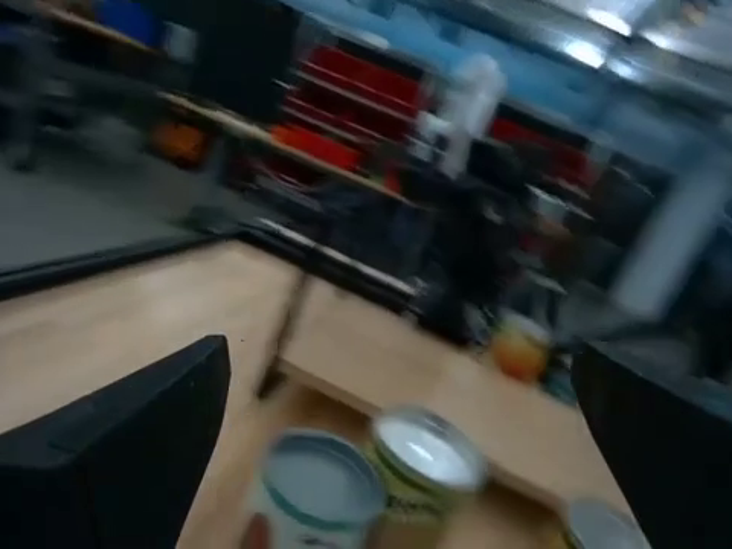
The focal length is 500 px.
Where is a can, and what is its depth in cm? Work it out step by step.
Pixel: (317, 497)
Opposite edges: (252, 488), (383, 488)
Size in pixels = 383 - 252 = 131 px
Physical size ≈ 6.6 cm
Depth = focal length * physical size / size in pixels = 500 * 6.6 / 131 = 25.2 cm
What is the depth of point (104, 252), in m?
0.54
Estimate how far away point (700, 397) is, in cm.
7.7
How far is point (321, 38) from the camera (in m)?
3.60
